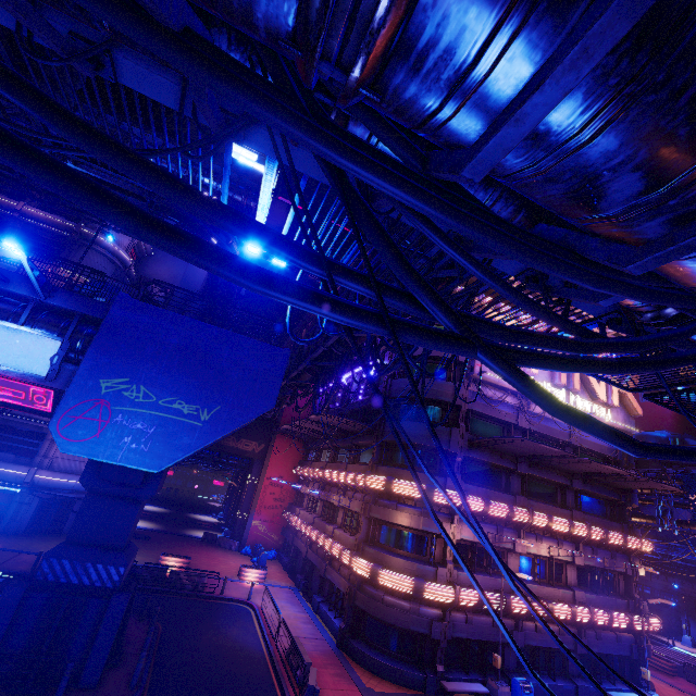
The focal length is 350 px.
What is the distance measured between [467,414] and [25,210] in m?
44.3

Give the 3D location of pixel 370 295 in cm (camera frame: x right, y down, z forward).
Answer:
(15, -36, 239)

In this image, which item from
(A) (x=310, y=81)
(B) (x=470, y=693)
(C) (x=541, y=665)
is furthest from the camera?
(C) (x=541, y=665)

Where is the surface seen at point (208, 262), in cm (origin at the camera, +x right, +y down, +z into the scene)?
(-73, -45, 182)

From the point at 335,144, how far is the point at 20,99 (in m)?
1.69

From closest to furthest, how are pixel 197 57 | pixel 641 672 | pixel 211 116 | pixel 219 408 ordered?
pixel 197 57, pixel 211 116, pixel 219 408, pixel 641 672

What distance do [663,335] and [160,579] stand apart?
96.7ft

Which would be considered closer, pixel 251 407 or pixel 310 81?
pixel 310 81

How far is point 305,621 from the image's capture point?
73.3 feet

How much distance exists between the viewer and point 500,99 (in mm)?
1873

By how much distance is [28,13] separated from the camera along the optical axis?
287cm

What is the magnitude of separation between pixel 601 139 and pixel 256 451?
43.3 m

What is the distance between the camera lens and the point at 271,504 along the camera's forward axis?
3862cm

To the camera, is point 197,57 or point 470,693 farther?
point 470,693

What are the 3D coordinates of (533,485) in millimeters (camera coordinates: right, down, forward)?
(12796, 9494, 24016)

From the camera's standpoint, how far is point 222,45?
276cm

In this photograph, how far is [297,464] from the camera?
40.8 metres

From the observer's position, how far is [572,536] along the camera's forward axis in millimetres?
22609

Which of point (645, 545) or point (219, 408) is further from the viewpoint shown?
point (645, 545)

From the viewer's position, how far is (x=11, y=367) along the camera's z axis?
1208 centimetres

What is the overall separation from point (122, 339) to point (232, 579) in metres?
22.9

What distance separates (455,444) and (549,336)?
66.0 feet

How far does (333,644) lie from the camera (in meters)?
20.0
